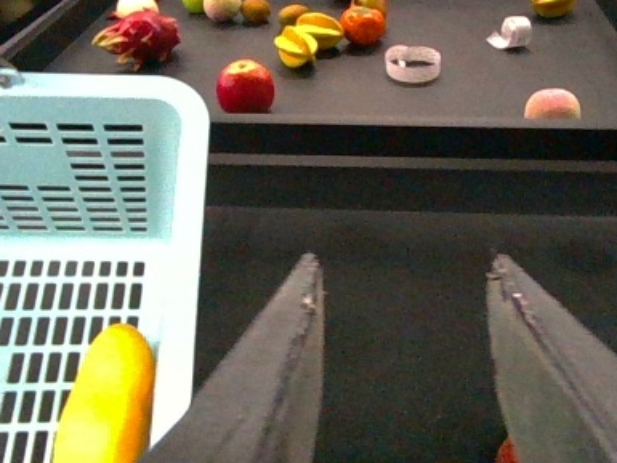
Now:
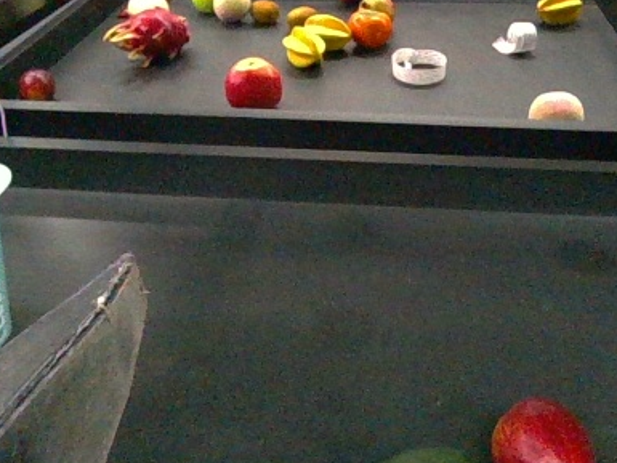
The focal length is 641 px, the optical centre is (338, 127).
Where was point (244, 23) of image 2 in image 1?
[235, 22]
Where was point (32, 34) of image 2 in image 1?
[19, 40]
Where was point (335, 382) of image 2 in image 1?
[335, 396]
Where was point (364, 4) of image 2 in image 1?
[356, 0]
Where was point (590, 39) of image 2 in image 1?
[585, 32]
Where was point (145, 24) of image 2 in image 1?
[133, 27]
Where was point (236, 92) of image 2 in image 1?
[228, 95]
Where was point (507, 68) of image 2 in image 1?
[502, 63]
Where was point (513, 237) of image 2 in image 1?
[512, 241]
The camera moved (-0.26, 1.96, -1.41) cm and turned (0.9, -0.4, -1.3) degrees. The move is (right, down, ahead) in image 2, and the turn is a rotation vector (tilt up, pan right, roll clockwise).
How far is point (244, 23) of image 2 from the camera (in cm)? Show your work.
In image 1: (235, 22)
Lens distortion: small
Without the rotation = (235, 22) rotated by (-0.9, 0.4, 1.3) degrees = (242, 30)
Shift in y = 30 − 23 = 7 px, too small to triangulate
Depth by eye ≈ 140.5 cm
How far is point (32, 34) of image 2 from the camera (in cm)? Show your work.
In image 1: (19, 40)
Lens distortion: small
Without the rotation = (19, 40) rotated by (-0.9, 0.4, 1.3) degrees = (27, 43)
Shift in y = 43 − 34 = 9 px, too small to triangulate
Depth by eye ≈ 118.7 cm
